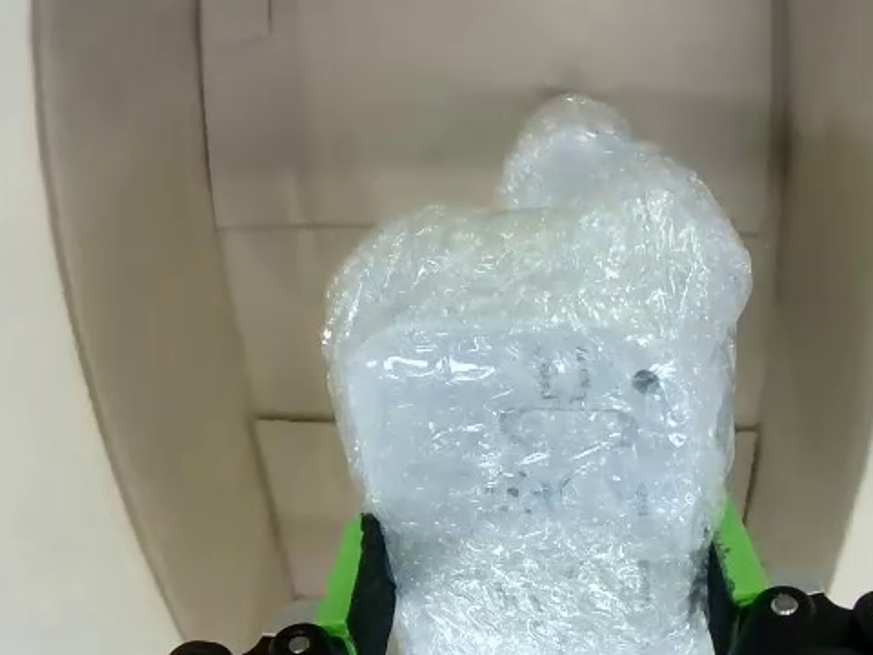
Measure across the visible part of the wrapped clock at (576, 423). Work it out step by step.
Actual span ≈ 7.8 cm
Edges: (339, 423), (732, 423)
Span in pixels = 732 − 339 = 393 px
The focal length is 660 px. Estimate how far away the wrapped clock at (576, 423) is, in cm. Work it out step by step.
Depth = focal length × actual span / span in pixels = 660 × 7.8 / 393 = 13.1 cm
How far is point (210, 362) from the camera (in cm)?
27.2
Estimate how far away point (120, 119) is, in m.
0.202
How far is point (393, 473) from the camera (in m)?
0.130
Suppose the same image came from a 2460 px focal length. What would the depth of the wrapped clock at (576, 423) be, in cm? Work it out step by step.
Depth = focal length × actual span / span in pixels = 2460 × 7.8 / 393 = 48.8 cm
